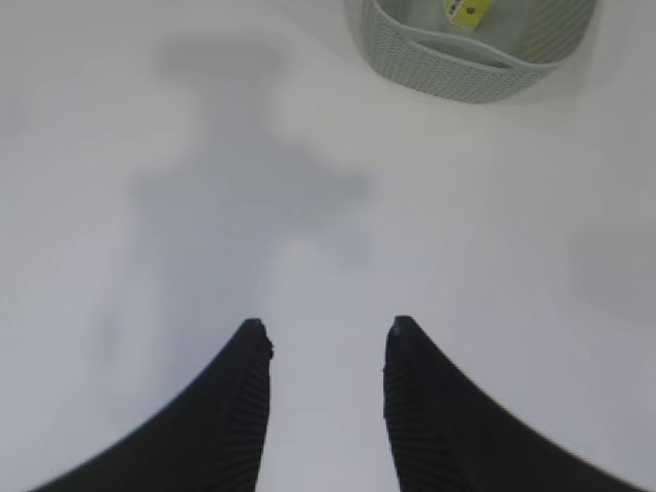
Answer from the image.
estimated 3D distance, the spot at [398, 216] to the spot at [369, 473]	184 mm.
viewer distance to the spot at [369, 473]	352 mm.
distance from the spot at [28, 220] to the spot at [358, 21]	295 mm.
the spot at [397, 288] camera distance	376 mm.
